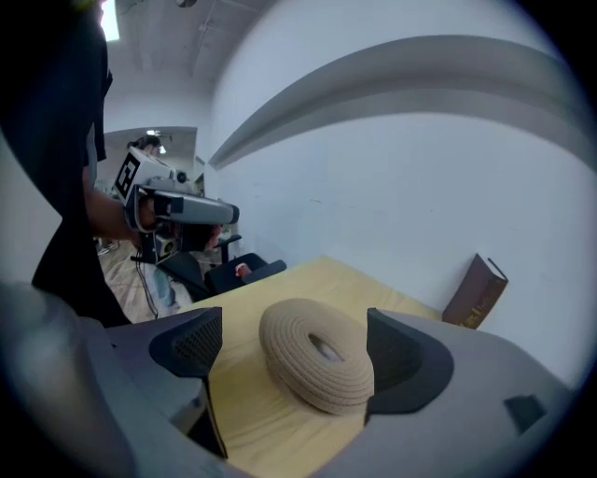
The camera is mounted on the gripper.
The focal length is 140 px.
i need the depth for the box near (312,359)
about 15 cm
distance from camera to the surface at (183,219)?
about 13 cm
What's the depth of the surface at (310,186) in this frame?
about 64 cm
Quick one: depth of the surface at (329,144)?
about 51 cm
